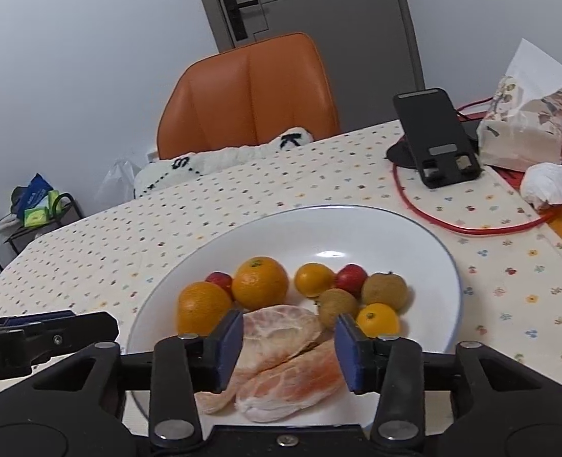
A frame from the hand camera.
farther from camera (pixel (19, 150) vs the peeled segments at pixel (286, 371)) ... pixel (19, 150)
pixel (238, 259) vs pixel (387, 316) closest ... pixel (387, 316)
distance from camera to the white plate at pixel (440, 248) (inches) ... 8.6
